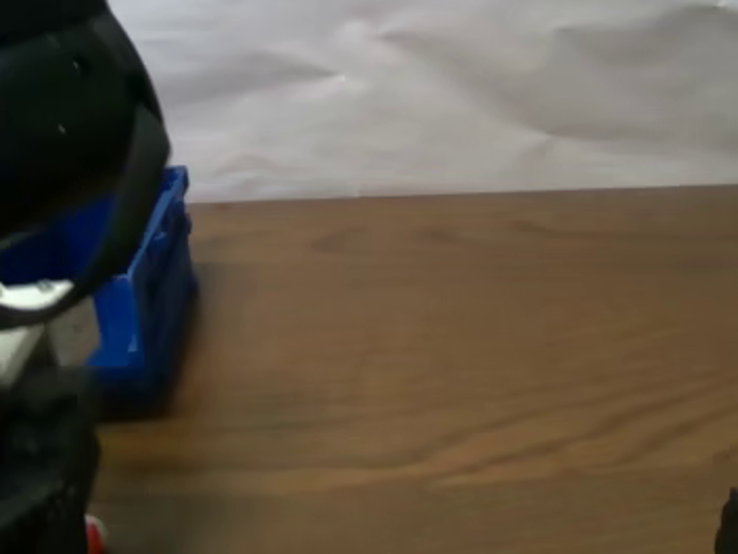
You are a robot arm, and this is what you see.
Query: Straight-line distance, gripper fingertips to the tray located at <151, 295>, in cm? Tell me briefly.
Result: Something like 30.1 centimeters.
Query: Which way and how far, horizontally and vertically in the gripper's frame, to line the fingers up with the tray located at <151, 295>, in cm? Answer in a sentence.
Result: It's 14.2 centimeters left and 10.7 centimeters down in the gripper's frame.
